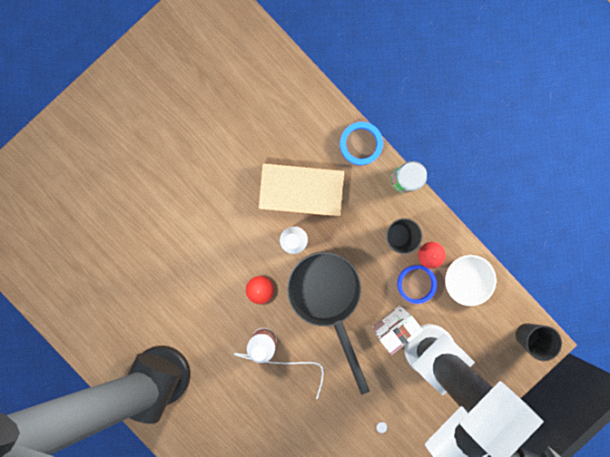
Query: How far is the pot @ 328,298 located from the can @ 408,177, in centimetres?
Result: Approx. 36 cm.
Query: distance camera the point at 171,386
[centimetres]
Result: Approx. 136 cm.
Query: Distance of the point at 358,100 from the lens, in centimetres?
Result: Approx. 230 cm.
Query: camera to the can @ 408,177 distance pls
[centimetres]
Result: Approx. 138 cm.
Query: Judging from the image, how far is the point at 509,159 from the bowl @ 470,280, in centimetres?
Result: Approx. 96 cm.
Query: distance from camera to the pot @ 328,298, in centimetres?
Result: Approx. 150 cm.
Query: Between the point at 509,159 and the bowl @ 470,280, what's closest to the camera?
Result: The bowl @ 470,280.
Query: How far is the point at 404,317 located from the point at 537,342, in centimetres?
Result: Approx. 38 cm.
